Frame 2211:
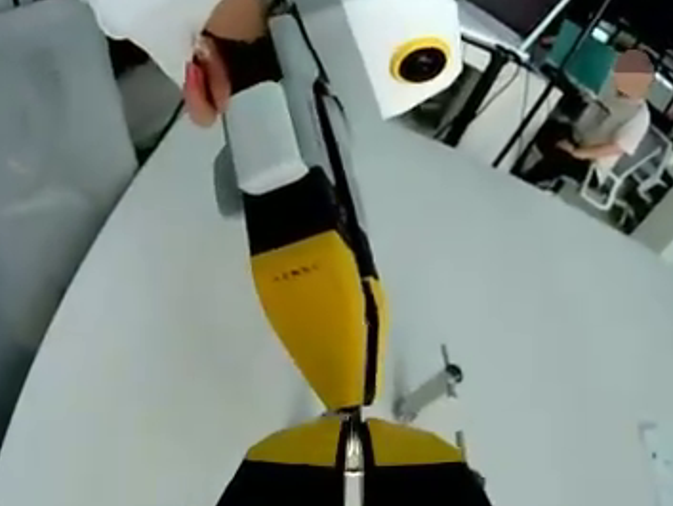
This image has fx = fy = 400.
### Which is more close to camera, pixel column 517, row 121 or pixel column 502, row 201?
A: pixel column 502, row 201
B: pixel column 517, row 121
A

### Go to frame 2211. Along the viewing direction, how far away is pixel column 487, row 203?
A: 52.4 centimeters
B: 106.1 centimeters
A

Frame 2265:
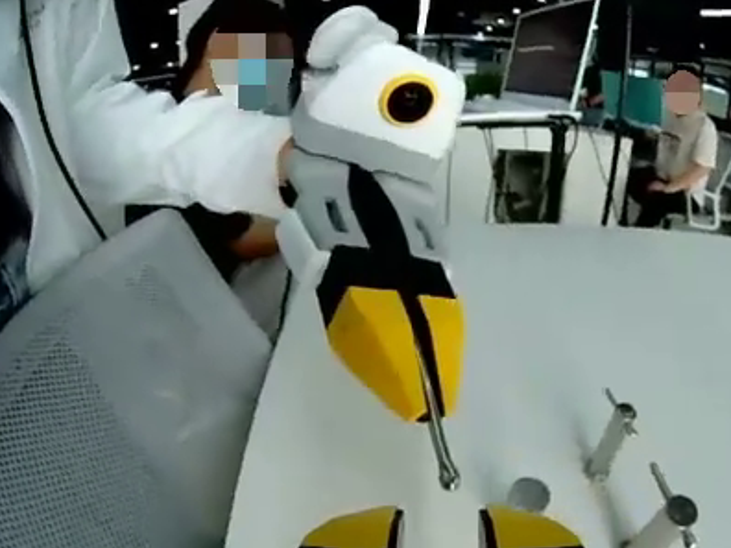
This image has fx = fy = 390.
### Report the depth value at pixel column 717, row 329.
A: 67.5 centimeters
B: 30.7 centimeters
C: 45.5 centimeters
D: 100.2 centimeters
B

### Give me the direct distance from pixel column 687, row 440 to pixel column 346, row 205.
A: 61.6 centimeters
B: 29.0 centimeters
B

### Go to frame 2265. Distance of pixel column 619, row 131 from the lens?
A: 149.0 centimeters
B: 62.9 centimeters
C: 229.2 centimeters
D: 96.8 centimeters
A

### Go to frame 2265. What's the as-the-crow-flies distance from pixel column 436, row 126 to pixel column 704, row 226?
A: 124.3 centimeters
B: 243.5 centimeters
B

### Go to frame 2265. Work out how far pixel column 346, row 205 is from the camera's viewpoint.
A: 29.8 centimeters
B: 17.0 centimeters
B

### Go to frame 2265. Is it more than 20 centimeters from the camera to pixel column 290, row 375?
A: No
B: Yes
B

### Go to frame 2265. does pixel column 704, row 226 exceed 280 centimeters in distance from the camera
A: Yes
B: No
B

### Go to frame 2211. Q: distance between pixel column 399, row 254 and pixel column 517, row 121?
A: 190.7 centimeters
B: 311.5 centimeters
A

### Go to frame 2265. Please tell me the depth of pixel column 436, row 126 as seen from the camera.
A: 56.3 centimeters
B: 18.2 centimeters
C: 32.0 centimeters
B

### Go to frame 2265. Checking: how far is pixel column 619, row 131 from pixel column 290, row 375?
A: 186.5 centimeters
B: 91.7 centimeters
A

